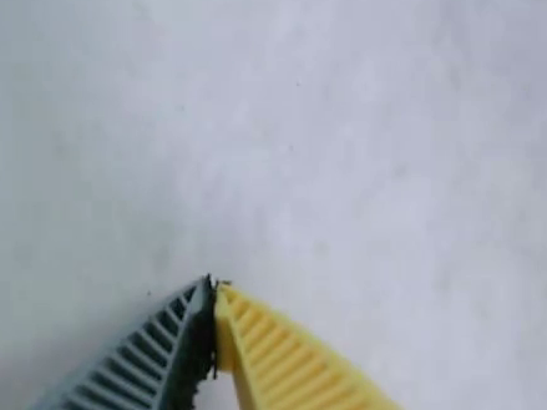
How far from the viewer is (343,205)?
0.455 feet

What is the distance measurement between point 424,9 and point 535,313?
0.079 metres

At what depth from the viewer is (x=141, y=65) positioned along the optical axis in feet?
0.478

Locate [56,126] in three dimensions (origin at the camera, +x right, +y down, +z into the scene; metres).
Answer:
(-0.056, -0.020, 0.145)

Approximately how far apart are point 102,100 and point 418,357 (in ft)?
0.331

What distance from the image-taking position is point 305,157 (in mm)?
141

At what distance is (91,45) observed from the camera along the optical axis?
147 millimetres

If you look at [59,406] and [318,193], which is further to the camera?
[318,193]

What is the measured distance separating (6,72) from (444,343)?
130 mm

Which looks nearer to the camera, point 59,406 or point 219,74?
point 59,406

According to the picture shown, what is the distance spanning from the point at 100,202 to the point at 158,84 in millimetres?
34

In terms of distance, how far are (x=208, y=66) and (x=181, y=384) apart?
3.21 inches

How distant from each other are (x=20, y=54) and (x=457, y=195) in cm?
11.8

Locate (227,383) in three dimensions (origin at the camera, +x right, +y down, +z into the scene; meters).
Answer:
(-0.011, 0.042, 0.132)

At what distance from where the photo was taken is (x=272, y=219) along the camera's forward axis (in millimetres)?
139

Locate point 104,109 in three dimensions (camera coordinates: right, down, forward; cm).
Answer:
(-4.4, -2.5, 14.5)

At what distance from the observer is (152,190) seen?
0.141m

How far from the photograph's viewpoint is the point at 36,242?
0.141 m

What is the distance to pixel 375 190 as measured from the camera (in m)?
0.139

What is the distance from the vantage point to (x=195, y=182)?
0.462 feet
